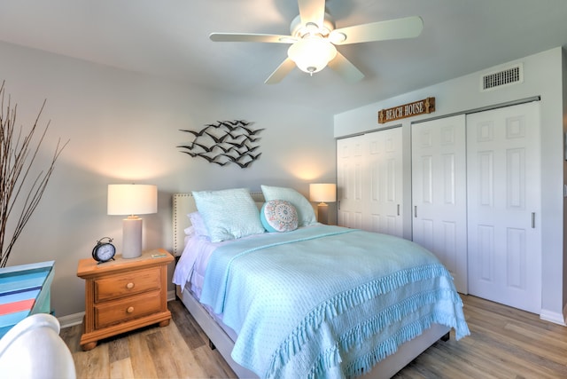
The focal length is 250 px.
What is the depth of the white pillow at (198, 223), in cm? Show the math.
Opposite edges: (196, 211), (208, 239)
Real span ≈ 27.7 cm
Span in pixels = sqrt((208 - 196)^2 + (239 - 211)^2) = 30 px
Depth = focal length * real span / span in pixels = 250 * 27.7 / 30 = 230.8 cm
